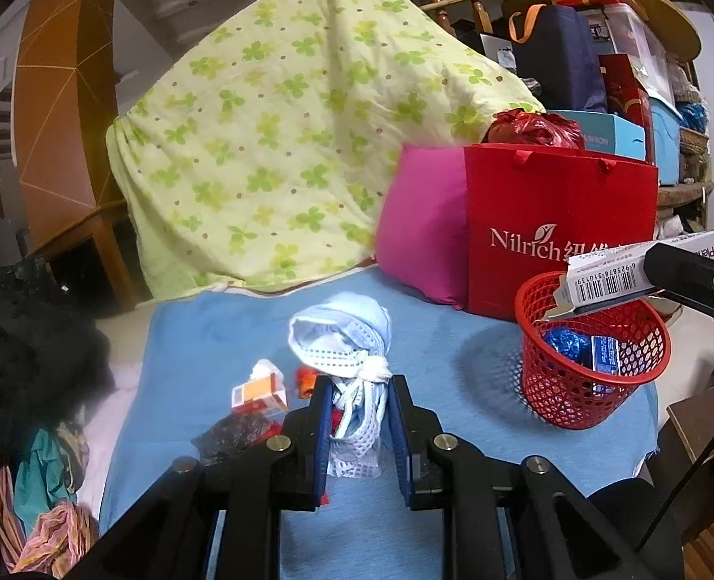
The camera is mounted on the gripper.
Q1. What is the distance between the camera and the blue cloth at 206,357?
A1. 64.3 centimeters

Q2. What is the distance between the camera and the green clover-print quilt at 286,152?
A2. 103.7 centimeters

Q3. What is the distance between the camera and the point at 334,80?
A3. 95.6 centimeters

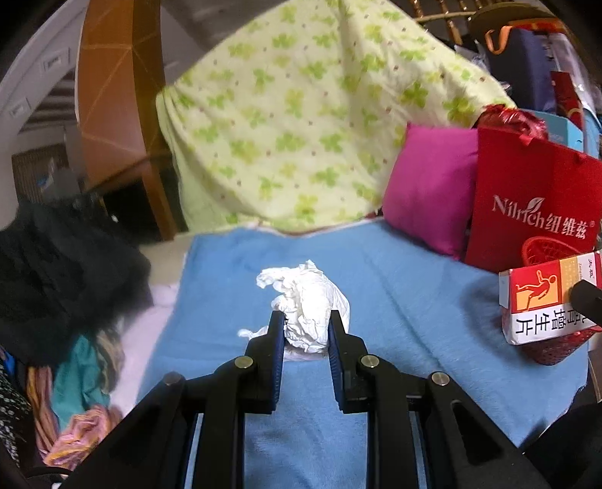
Q4. What is the distance between the camera and the crumpled white tissue wad at 309,305?
A4. 11.2 centimeters

Q5. What is the distance between the camera and the blue fleece blanket at 398,282?
A5. 47.6 centimeters

Q6. What is the distance between the camera and the point at 335,215?
A6. 91.5 centimeters

